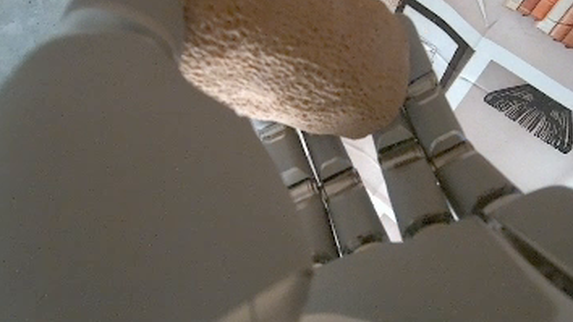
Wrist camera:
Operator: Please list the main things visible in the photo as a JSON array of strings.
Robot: ["grey robotic hand with jointed fingers", "tan object with a pitted surface", "white printed surface with pictures"]
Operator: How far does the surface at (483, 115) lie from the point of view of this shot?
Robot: 45.1 centimetres
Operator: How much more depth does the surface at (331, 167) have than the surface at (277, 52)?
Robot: 3.2 centimetres
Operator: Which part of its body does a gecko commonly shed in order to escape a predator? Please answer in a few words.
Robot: Its tail
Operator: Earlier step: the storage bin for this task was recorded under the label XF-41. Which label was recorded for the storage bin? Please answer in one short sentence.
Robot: The storage bin was recorded under the label XF-41.
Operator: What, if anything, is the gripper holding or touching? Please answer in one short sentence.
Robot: The gripper is holding a tan object with a rough, pitted surface.
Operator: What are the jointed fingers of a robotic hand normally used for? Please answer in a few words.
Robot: Grasping and manipulating objects
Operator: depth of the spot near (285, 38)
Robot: 10.3 centimetres
